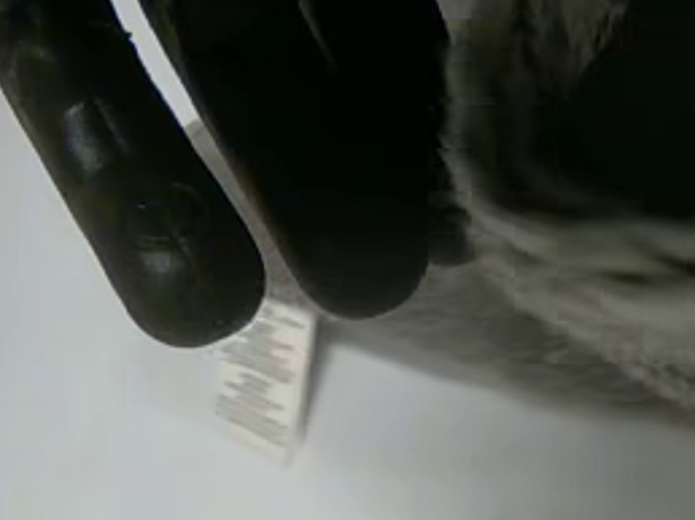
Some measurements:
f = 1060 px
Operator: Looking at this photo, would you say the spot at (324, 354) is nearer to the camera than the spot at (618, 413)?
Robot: no
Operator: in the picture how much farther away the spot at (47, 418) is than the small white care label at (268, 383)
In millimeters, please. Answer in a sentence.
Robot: Along the viewing axis, the spot at (47, 418) lies beyond the small white care label at (268, 383) by 109 mm.
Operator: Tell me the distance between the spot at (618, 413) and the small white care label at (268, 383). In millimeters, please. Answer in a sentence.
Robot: A string stretched from the spot at (618, 413) to the small white care label at (268, 383) would measure 132 mm.
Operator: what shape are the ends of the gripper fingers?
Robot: rounded
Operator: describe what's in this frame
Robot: Two dark gripper fingers are over a furry grey item with a small printed tag sticking out, on a plain white surface.
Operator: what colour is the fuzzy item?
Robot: grey
